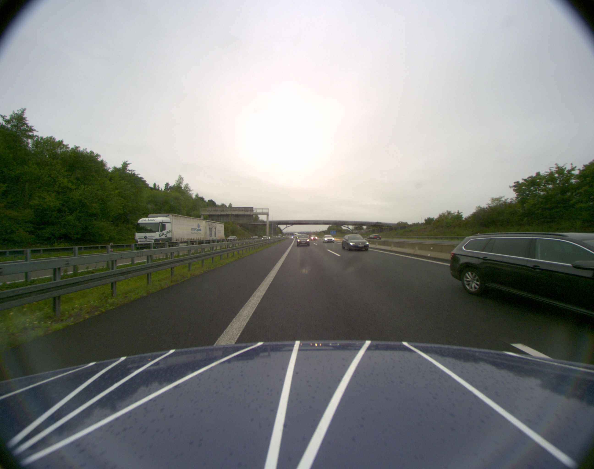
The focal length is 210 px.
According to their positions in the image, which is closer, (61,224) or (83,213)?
(61,224)

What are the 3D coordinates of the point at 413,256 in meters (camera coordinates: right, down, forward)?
(7.51, 1.29, 13.57)

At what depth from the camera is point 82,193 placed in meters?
24.1

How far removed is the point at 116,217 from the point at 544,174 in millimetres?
62762

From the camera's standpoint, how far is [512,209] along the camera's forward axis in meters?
32.6

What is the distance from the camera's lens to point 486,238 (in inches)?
1188

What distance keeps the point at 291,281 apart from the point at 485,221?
44.1 meters

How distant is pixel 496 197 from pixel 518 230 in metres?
11.5

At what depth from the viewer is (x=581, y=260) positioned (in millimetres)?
3613

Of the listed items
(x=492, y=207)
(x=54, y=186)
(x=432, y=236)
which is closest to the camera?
(x=54, y=186)

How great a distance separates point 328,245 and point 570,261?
24710 mm

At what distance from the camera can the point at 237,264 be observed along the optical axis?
12.5 metres

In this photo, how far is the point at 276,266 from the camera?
36.3 ft

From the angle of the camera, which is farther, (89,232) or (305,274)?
(89,232)

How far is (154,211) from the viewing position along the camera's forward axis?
41729mm

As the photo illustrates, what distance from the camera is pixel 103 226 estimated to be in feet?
83.3

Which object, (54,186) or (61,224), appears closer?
(61,224)

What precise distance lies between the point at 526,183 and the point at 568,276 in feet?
135

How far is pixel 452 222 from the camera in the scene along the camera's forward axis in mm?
46750

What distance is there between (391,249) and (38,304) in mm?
18583

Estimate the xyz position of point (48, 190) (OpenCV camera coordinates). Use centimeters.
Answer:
(-2747, -513, 2295)

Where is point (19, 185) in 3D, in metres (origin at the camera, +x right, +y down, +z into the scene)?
(-31.11, -5.75, 23.26)

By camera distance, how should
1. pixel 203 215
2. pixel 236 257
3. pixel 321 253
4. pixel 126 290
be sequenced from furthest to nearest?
pixel 203 215, pixel 321 253, pixel 236 257, pixel 126 290
